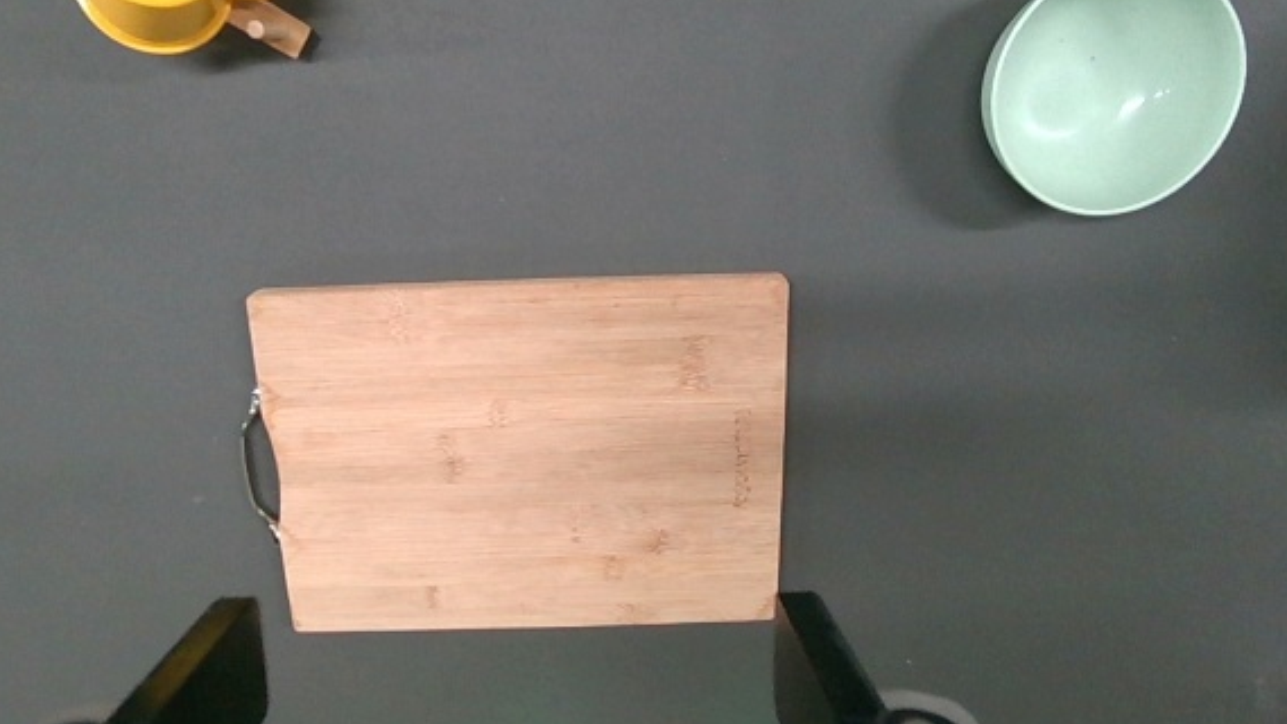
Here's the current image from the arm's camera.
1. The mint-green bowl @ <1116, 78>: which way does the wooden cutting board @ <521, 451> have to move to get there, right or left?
right
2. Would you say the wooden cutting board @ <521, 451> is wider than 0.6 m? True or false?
false
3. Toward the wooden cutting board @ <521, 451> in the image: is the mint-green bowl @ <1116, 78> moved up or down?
down
